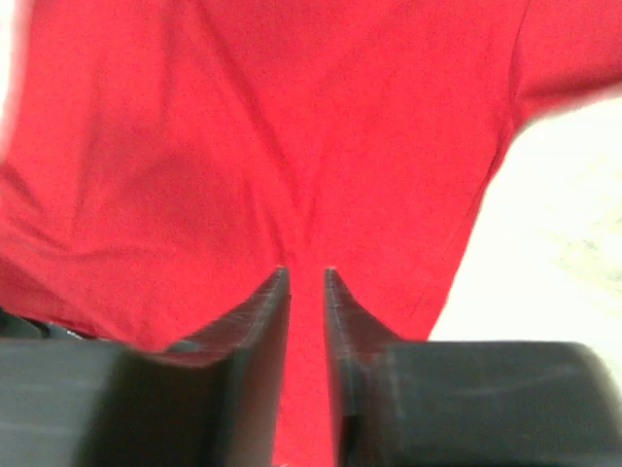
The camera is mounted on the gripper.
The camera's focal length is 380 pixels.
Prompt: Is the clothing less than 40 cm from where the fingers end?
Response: Yep

